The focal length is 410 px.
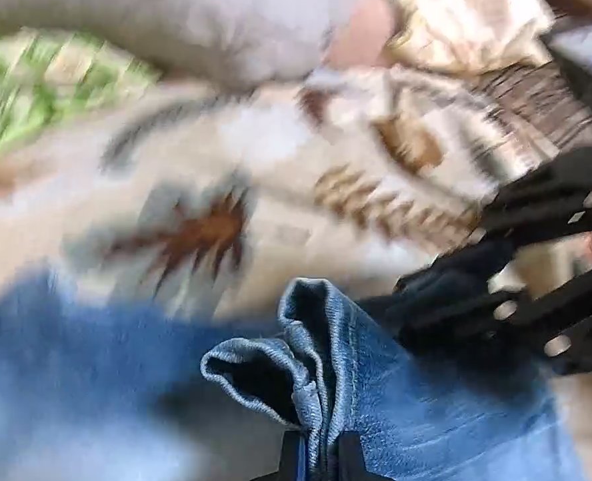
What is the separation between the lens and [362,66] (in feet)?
2.256

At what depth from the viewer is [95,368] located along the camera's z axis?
0.139 meters

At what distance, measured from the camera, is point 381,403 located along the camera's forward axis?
13.5 centimetres

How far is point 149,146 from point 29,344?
24.0cm

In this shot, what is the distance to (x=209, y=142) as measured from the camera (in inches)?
14.17

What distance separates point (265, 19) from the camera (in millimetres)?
421

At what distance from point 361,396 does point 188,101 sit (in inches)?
15.28

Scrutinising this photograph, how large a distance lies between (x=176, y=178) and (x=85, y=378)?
0.658 feet

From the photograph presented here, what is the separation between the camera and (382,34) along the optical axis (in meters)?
0.677

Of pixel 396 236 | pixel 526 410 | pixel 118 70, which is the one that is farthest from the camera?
pixel 118 70

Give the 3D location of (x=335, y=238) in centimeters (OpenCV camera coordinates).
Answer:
(2.8, -0.2, 29.1)

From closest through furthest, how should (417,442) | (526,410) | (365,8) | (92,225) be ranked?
(417,442) → (526,410) → (92,225) → (365,8)

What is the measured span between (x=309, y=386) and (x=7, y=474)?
11.5 centimetres

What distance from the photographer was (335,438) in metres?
0.106

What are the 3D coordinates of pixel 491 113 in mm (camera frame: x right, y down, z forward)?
(340, -246, 656)

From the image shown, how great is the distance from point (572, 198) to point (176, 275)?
8.54 inches

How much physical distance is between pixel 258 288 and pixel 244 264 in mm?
22

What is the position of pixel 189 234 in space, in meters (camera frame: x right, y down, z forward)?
(-0.069, -0.005, 0.262)

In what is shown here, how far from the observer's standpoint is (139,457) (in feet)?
0.401

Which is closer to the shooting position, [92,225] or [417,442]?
[417,442]

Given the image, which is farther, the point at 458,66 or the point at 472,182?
the point at 458,66

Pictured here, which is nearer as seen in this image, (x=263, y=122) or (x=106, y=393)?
(x=106, y=393)

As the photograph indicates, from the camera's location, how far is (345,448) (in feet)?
0.320
